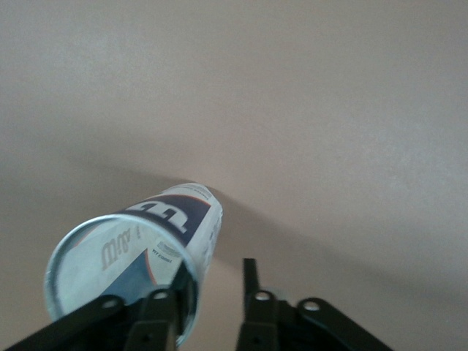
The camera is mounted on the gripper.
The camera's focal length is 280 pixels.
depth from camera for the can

About 0.203 m.

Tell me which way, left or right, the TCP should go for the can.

Should be left.

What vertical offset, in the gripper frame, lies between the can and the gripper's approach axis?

Move 0.007 m up.

